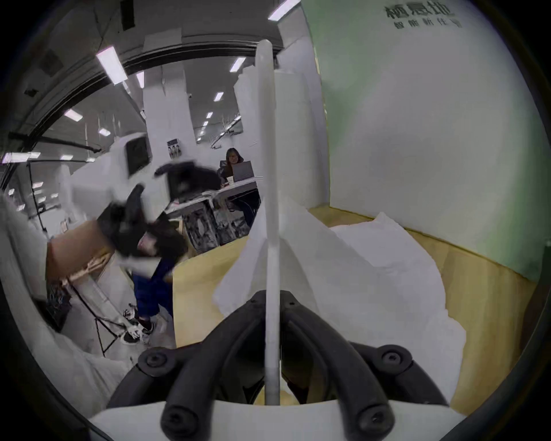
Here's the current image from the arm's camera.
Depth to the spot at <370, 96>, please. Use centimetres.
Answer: Approximately 41.0 centimetres.
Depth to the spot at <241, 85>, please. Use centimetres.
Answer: Approximately 51.3 centimetres.
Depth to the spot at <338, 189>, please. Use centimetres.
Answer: Approximately 68.4 centimetres.
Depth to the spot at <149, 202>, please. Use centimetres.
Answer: Approximately 13.8 centimetres.
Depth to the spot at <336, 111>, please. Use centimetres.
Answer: Approximately 55.3 centimetres.
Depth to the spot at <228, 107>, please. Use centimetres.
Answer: Approximately 339.6 centimetres.
